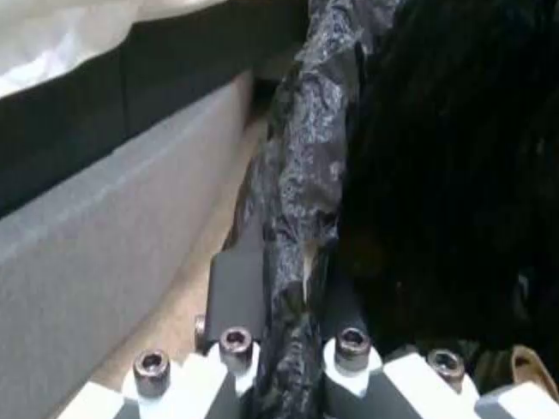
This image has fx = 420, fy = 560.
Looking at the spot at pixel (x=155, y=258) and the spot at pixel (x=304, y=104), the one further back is the spot at pixel (x=155, y=258).
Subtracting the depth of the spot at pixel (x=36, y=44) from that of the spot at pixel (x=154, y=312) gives 26.2 cm.
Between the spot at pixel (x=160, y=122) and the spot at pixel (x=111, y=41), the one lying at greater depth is the spot at pixel (x=160, y=122).
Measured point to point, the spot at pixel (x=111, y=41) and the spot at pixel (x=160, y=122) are 17.8 cm apart.
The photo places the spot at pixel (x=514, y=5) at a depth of 16.8 cm.
